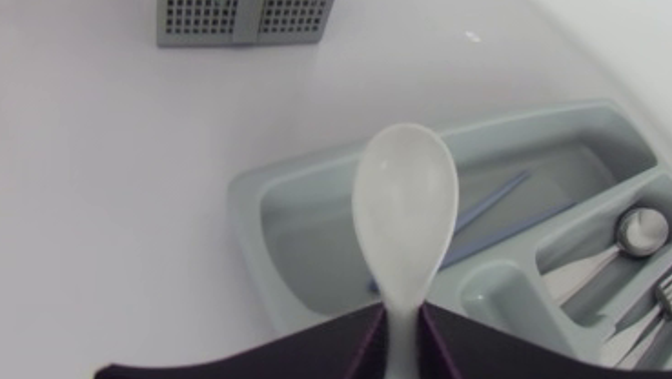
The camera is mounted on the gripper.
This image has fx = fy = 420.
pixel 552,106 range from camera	28 centimetres.
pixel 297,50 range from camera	33 centimetres.
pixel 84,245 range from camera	19 centimetres.
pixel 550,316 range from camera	18 centimetres.
